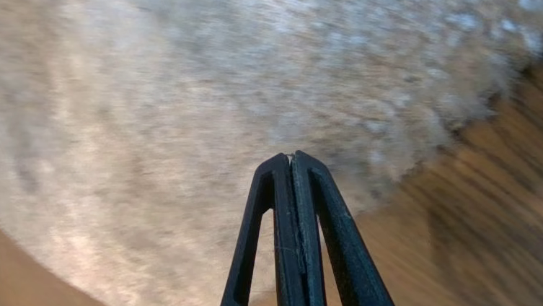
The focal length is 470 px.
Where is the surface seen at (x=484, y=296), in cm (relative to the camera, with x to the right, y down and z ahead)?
(7.7, 5.3, 16.8)

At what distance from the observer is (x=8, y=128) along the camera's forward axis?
0.798 feet

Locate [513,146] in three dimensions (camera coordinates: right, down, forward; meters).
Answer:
(0.065, -0.002, 0.129)

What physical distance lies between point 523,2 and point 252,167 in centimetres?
9.8

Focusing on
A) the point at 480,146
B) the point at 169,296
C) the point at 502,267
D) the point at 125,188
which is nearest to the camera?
the point at 480,146

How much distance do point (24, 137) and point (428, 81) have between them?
20.6 cm

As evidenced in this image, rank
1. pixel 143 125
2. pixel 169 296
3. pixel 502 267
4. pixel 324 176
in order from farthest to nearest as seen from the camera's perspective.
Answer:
pixel 169 296, pixel 143 125, pixel 502 267, pixel 324 176

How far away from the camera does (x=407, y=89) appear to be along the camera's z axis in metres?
0.128

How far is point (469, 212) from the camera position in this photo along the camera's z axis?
0.149m

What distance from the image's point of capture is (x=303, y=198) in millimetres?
105

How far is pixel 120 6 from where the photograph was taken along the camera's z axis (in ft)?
0.512

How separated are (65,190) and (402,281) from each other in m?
0.181

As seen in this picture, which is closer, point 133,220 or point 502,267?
point 502,267

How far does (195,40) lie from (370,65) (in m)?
0.057

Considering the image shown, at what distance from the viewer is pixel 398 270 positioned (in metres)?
0.181

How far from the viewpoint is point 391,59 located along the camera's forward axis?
0.124 meters

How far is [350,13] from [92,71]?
10.8cm

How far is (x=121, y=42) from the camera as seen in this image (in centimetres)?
16.6

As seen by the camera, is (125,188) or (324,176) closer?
(324,176)

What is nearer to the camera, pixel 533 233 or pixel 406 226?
pixel 533 233

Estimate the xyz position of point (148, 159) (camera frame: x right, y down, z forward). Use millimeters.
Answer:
(-53, 3, 197)

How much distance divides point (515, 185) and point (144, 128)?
133 mm

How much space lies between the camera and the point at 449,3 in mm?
110
